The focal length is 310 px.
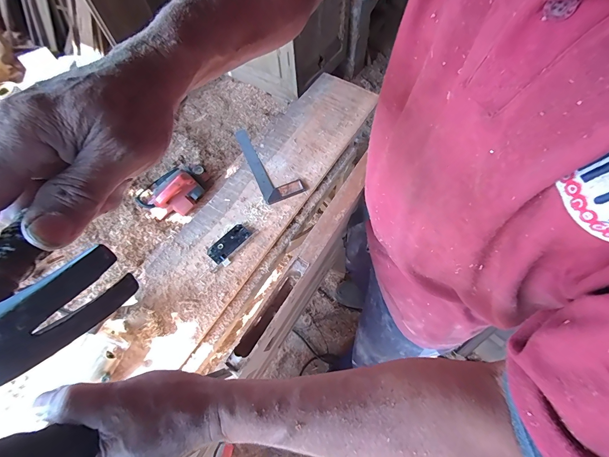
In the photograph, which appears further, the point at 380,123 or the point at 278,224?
the point at 278,224

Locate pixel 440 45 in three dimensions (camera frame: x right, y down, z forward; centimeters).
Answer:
(9.9, -13.4, 22.3)

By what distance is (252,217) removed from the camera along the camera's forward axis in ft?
2.90

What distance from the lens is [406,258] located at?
1.165ft

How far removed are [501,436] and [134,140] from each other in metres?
0.28

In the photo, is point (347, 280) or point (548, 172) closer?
point (548, 172)

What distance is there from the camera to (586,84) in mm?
145

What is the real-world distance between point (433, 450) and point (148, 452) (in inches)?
7.23

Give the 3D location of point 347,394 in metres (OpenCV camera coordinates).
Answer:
(0.032, 0.125, 0.230)

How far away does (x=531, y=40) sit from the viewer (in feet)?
0.53

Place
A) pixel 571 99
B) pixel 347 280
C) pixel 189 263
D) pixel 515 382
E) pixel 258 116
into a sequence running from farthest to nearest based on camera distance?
pixel 258 116 → pixel 347 280 → pixel 189 263 → pixel 515 382 → pixel 571 99

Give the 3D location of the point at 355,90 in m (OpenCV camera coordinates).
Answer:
(0.182, -0.494, 1.090)

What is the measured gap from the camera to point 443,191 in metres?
0.27

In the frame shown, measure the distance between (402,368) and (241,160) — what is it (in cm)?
121.2

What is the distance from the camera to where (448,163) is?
250 mm

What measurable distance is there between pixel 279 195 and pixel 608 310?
788 millimetres

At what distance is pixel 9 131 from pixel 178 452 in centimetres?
20.9

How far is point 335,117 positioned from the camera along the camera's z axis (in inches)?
41.35

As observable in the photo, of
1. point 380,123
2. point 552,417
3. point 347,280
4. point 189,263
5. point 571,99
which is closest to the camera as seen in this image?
point 571,99

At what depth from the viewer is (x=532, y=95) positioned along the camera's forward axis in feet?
0.57

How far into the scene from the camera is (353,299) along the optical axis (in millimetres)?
1273

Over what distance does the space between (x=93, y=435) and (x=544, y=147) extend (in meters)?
0.32

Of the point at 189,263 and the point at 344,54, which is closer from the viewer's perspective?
the point at 189,263
